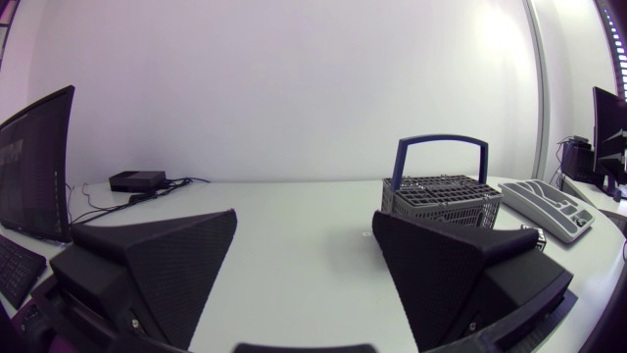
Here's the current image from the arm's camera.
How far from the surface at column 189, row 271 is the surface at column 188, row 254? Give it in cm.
About 0.6 cm
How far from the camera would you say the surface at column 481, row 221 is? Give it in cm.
About 29.3 cm
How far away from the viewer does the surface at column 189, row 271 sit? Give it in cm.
About 6.2 cm
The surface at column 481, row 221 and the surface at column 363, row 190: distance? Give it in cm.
About 42.8 cm
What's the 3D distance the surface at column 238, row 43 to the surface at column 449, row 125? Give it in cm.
About 89.8 cm
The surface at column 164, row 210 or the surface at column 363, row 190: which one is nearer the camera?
The surface at column 164, row 210
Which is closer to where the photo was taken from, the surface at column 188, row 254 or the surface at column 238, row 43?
The surface at column 188, row 254
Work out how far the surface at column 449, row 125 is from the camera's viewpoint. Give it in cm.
About 78.9 cm
